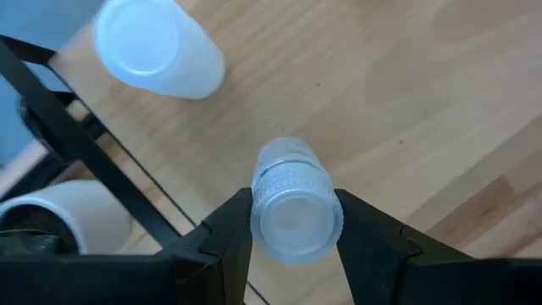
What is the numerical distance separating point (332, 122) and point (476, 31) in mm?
88

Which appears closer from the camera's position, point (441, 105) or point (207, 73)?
point (207, 73)

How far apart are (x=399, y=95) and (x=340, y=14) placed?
2.08 inches

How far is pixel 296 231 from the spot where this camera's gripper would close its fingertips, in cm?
2.0

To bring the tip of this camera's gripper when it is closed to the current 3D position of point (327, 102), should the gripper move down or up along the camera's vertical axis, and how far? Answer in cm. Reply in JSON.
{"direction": "up", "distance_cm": 4.8}

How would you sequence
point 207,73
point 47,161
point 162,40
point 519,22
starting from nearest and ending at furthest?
point 162,40 → point 207,73 → point 519,22 → point 47,161

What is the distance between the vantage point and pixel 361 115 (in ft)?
0.492

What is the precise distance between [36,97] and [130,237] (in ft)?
0.823

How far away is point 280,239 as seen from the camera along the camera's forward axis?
0.091m

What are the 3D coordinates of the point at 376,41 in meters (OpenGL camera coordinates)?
(0.055, 0.060, -0.144)

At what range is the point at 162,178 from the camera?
157 millimetres

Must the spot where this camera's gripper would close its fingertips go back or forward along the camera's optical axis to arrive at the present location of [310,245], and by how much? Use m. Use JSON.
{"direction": "back", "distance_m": 0.018}

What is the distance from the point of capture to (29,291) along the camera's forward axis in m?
0.035

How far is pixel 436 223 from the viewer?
310 mm

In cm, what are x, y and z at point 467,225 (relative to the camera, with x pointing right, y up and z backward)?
(22.1, -8.1, -30.9)

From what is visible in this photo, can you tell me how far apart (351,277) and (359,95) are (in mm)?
97

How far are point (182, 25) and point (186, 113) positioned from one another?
6.7 cm

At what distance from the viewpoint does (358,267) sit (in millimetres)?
81

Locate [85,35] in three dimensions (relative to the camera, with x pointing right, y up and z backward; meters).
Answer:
(-0.101, 0.064, -0.146)

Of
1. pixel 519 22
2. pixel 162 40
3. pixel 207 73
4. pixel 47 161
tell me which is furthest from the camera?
pixel 47 161

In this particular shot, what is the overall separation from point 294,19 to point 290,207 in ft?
0.342

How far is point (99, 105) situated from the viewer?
151mm

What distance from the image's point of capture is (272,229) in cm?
9.0

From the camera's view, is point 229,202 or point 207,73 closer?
point 229,202

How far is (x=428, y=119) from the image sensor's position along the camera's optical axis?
0.149m

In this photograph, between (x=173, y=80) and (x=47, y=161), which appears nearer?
(x=173, y=80)

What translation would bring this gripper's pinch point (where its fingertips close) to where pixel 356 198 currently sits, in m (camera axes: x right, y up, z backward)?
(0.019, 0.004, 0.014)
